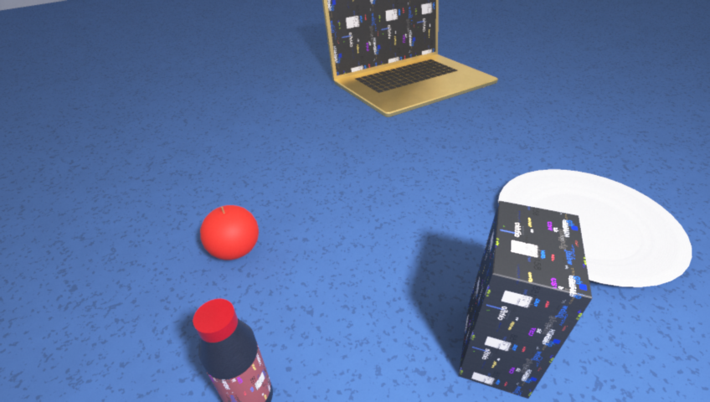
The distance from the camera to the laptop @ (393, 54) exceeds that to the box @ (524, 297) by 0.759 m.
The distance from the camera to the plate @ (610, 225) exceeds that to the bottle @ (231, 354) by 0.254 m.
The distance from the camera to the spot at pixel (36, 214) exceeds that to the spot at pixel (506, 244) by 0.292 m.
